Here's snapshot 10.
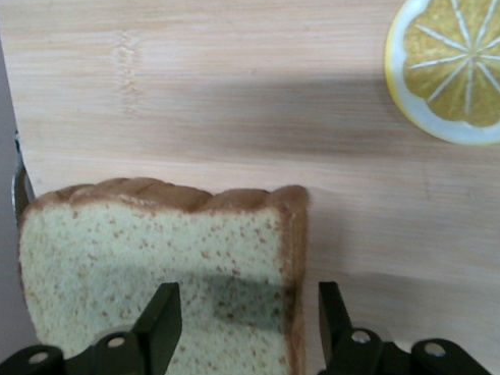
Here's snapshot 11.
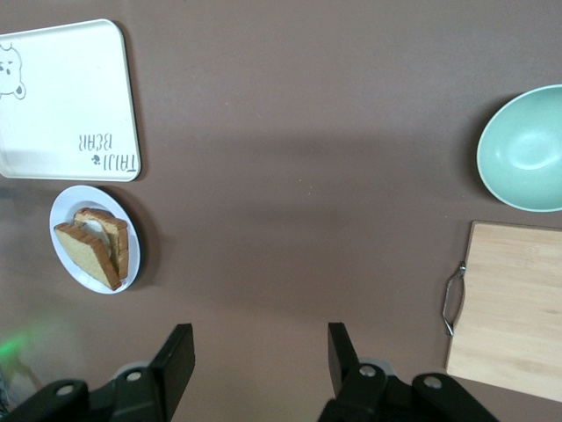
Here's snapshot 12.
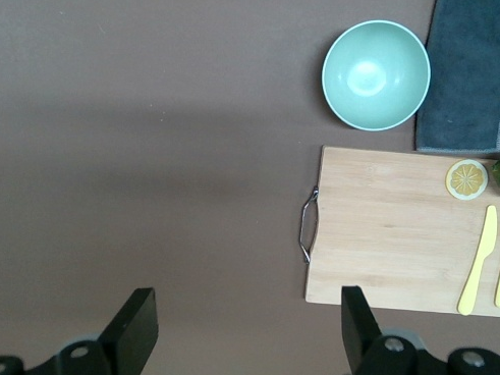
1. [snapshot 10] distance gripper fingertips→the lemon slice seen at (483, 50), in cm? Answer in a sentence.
I estimate 12.7 cm.
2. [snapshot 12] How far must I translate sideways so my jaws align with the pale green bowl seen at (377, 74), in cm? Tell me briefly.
Just about 14.9 cm to the right.
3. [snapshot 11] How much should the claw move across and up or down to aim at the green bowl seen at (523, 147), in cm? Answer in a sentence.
Move the gripper 29.8 cm to the right and 10.8 cm up.
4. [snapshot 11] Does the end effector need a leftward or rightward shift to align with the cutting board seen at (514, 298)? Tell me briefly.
Right, judging by the image.
